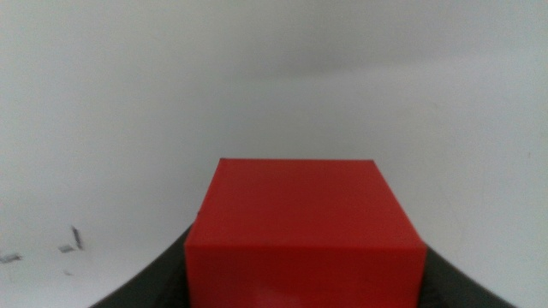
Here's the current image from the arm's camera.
Q1. Give me the depth of the red cube seen at (304,231). No need to be exact. Tell me briefly.
A1. Its depth is about 93 millimetres.

Q2. Give me the range from the camera to the point at (330,277). No need to be exact. Tell me briefly.
A2. That's 88 millimetres.

Q3. Of the two, the point at (213,44) and the point at (104,234), which one is farther back? Tell me briefly.
A3. The point at (104,234) sits farther back.

Q4. The point at (123,110) is how far from the camera? No need to be exact. Tell me briefly.
A4. Estimated at 201 millimetres.

Q5. depth from camera for the point at (160,221)
No need to be exact. Tell me briefly.
A5. The camera is 219 millimetres from the point at (160,221).

Q6. i need the depth for the point at (259,97)
No need to be exact. Tell me briefly.
A6. I'd say 199 millimetres.

Q7. Give me the range from the camera to the point at (390,81). No need to be exact. Tell me briefly.
A7. I'd say 197 millimetres.

